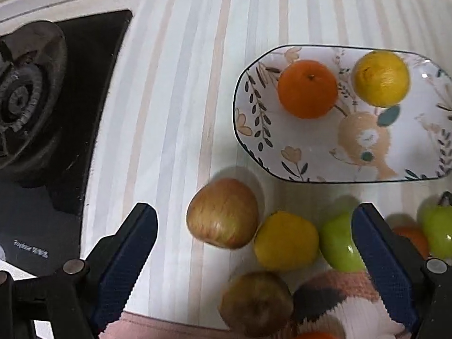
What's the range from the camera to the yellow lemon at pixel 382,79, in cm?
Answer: About 27 cm.
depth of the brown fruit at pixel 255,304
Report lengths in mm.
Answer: About 208 mm.
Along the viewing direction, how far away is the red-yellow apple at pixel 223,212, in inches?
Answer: Roughly 9 in from the viewpoint.
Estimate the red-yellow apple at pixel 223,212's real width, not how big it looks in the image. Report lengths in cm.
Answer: Around 6 cm across.
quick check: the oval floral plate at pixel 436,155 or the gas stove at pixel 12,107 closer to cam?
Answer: The oval floral plate is in front.
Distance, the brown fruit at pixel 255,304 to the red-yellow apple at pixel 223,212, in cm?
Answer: 8 cm
